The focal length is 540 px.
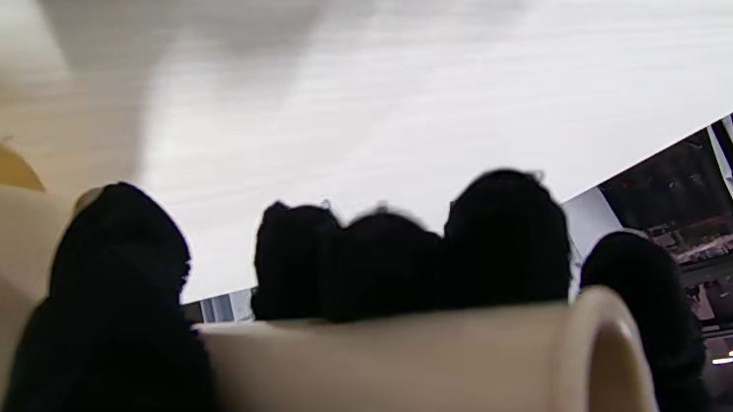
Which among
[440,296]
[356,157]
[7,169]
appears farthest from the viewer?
[356,157]

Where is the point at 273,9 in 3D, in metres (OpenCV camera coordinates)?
(-0.020, -0.043, 0.123)

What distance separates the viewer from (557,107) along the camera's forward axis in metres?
0.22

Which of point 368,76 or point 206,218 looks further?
point 206,218

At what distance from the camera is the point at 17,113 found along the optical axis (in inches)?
5.50

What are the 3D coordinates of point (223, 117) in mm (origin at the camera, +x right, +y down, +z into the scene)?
(-41, -26, 165)

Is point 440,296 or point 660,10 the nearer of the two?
point 440,296

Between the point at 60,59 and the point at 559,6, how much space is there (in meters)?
0.12

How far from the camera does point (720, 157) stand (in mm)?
942

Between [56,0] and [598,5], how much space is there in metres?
0.13

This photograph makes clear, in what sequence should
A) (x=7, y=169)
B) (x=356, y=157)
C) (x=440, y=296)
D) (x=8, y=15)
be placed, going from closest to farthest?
1. (x=440, y=296)
2. (x=8, y=15)
3. (x=7, y=169)
4. (x=356, y=157)

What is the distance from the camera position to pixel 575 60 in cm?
18.4

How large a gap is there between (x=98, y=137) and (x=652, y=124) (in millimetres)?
271

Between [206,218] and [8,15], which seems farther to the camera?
[206,218]

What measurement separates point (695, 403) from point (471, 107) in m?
0.14

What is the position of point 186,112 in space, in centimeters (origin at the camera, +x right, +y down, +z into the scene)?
(-4.8, -2.6, 15.7)

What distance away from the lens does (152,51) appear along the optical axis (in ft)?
0.42

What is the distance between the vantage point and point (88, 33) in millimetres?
118

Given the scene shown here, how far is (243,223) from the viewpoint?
0.870 ft

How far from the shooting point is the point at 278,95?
160 millimetres

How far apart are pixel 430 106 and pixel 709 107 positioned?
0.20m

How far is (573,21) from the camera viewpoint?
15.7cm
